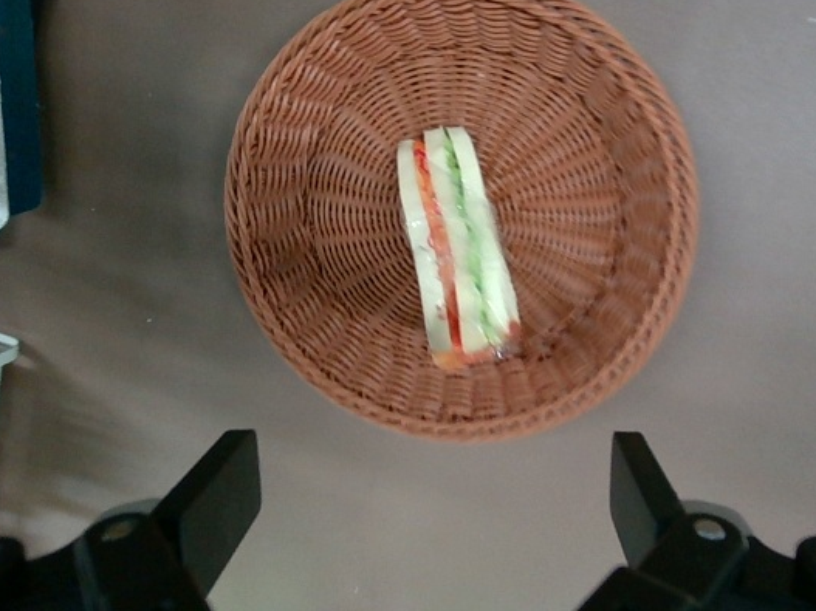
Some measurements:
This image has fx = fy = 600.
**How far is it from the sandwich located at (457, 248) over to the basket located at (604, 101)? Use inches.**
It comes to 5.2 in.

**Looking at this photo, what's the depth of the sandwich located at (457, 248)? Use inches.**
The sandwich located at (457, 248) sits about 13.2 in away.

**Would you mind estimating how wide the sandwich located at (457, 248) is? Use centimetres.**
It measures about 4.9 cm.

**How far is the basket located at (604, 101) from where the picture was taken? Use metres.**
I'd say 0.370 m.

